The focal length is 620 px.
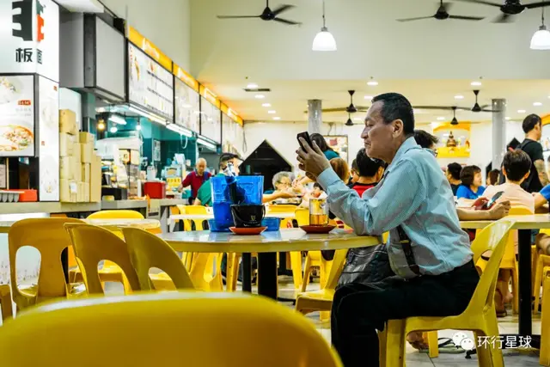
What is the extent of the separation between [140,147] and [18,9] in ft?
14.9

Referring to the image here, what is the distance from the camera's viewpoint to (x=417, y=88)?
524 inches

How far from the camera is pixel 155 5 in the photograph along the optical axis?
9.60 metres

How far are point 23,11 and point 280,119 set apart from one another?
532 inches

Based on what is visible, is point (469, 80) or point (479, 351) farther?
point (469, 80)

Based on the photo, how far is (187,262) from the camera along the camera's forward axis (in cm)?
418

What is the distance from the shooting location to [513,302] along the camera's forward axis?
484 cm

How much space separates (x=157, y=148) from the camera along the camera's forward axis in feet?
37.8

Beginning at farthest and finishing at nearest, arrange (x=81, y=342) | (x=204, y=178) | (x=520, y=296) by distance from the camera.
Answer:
(x=204, y=178) → (x=520, y=296) → (x=81, y=342)

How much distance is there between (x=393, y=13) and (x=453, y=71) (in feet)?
5.37

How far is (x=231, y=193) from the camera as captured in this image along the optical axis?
8.03 feet

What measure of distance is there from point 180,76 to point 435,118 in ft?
32.3

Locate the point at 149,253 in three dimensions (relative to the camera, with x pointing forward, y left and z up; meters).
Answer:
(1.79, 0.36, -0.20)

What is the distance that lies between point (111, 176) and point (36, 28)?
7.49 ft

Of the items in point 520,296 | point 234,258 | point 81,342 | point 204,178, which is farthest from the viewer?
point 204,178

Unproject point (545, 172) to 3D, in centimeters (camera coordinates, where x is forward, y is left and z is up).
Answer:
(556, -240, 10)

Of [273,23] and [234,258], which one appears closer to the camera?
[234,258]

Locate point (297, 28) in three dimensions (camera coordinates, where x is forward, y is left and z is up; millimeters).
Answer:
(12094, -441, 2995)

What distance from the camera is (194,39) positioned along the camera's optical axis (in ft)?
39.8

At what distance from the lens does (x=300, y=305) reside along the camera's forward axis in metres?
2.88

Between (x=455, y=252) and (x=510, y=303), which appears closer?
(x=455, y=252)

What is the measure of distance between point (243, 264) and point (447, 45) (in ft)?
34.3

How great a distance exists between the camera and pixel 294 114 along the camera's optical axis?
57.6ft
